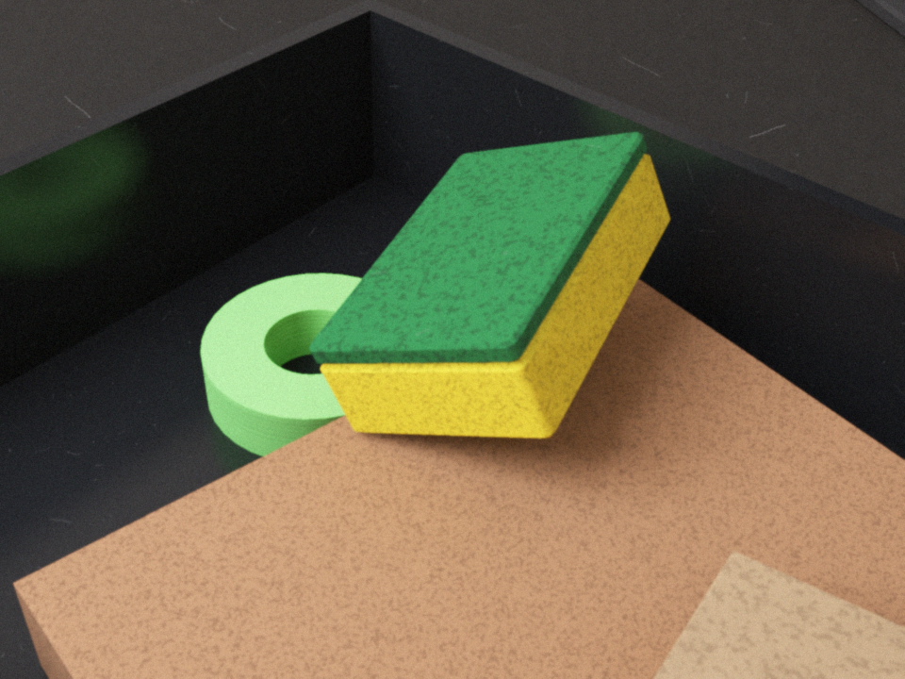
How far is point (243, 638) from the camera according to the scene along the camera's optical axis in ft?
0.892

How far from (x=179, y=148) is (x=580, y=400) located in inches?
6.44

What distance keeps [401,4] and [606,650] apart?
0.429m

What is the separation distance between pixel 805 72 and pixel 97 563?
1.390 ft

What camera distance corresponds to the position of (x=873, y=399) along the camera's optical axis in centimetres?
37.2

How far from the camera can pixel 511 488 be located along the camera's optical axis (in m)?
0.309

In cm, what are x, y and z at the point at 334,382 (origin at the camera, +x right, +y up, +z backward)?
(-3.1, -1.1, -31.1)

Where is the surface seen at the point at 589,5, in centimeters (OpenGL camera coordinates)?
(7.2, 17.5, -62.3)

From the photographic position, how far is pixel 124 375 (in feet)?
1.281

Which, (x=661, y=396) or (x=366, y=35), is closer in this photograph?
(x=661, y=396)

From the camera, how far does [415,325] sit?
296 millimetres

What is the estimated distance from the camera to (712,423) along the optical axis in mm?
330

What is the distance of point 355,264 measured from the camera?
1.444 ft

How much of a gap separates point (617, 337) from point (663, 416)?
0.035 metres

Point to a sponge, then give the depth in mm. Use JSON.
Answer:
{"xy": [497, 291], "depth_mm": 294}

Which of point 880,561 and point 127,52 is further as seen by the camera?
point 127,52

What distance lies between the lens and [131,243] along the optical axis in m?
0.401

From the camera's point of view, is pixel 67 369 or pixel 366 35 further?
pixel 366 35
